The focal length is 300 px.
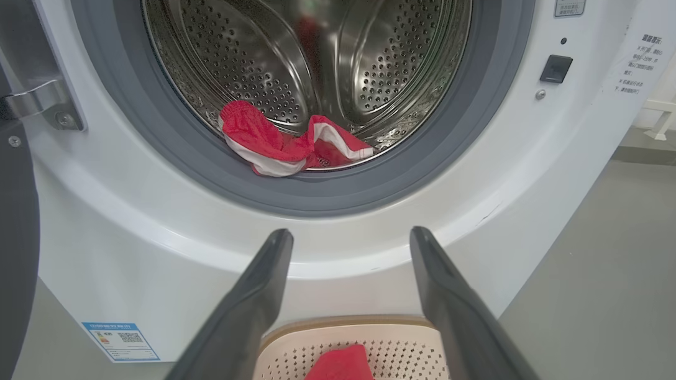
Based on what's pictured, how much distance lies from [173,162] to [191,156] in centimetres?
2.0

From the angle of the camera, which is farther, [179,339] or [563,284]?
[563,284]

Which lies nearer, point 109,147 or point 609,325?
point 109,147

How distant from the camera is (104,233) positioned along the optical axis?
0.308m

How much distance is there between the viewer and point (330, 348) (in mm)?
415

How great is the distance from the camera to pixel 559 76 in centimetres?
25.4

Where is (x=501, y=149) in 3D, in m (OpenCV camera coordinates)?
(0.163, -0.041, 0.296)

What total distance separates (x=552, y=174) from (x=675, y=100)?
5.292ft

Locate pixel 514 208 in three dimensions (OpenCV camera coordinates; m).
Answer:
(0.190, 0.020, 0.314)

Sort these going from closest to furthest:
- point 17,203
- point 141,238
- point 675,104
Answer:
point 17,203 → point 141,238 → point 675,104

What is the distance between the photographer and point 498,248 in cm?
33.6

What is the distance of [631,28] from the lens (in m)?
0.217

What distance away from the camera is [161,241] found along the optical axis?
0.325 metres

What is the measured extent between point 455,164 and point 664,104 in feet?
5.373

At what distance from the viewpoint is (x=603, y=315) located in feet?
2.028

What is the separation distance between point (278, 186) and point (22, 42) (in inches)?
8.57

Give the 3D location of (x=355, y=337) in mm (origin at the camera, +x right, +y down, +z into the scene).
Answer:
(25, 208, 411)

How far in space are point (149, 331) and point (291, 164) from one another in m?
0.318

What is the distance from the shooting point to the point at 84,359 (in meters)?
0.437

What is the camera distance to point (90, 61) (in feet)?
0.774

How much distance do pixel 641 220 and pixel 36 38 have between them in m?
1.481

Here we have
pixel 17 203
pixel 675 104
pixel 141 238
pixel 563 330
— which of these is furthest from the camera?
pixel 675 104

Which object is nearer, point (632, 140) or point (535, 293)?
point (535, 293)
